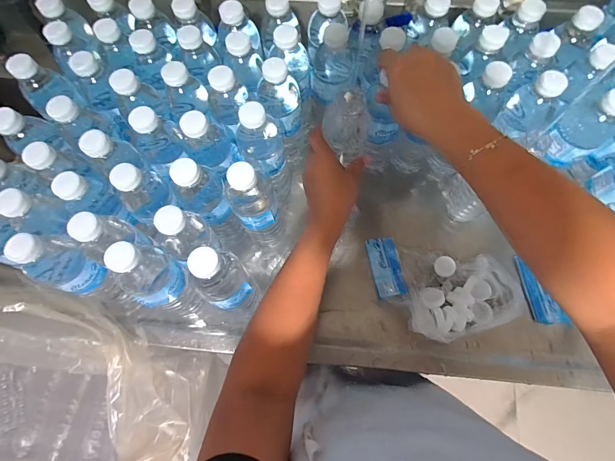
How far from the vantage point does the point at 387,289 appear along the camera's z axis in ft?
1.666

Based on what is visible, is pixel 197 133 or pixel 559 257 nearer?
pixel 559 257

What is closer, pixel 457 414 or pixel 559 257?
pixel 559 257

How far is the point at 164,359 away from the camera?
51.0cm

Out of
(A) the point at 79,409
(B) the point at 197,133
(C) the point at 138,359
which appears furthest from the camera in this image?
(A) the point at 79,409

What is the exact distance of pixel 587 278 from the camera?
25.4cm

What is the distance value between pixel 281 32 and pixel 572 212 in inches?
15.01

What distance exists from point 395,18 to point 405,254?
35.0cm

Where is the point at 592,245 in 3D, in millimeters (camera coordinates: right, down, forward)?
(217, 11, 250)

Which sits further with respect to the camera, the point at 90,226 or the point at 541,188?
the point at 90,226

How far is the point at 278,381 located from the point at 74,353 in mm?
344

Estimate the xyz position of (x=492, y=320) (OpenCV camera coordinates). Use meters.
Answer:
(0.273, 0.133, 0.485)

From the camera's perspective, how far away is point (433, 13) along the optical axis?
438 millimetres

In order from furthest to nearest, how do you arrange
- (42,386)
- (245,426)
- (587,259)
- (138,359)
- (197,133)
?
1. (42,386)
2. (138,359)
3. (197,133)
4. (245,426)
5. (587,259)

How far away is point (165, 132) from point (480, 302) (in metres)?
0.515

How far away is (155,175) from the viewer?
0.437 meters

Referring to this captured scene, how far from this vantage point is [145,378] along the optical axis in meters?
0.455

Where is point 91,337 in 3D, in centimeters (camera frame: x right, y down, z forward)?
(-30.7, 15.2, 46.8)

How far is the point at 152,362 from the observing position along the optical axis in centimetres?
47.9

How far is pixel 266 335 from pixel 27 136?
400 mm

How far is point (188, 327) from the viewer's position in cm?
50.7

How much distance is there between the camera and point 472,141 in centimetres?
30.0

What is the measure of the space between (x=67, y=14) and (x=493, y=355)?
78.0 cm
